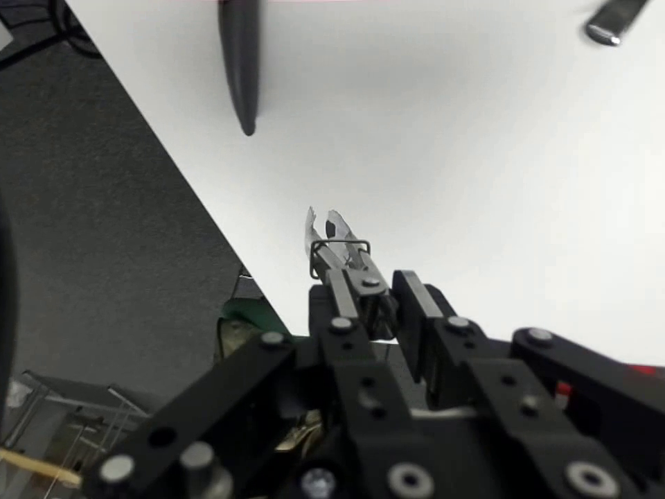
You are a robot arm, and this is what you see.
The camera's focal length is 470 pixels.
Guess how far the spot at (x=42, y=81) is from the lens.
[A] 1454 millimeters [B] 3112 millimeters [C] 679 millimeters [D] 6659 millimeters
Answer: [A] 1454 millimeters
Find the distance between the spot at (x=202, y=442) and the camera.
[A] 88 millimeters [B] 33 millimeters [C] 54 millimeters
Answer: [A] 88 millimeters
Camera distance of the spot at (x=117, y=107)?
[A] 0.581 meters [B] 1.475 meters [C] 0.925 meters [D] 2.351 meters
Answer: [B] 1.475 meters
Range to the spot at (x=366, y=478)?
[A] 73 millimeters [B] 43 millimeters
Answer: [A] 73 millimeters
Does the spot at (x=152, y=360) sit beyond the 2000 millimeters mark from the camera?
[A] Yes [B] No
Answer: [A] Yes
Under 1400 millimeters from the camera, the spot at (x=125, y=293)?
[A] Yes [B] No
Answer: [B] No
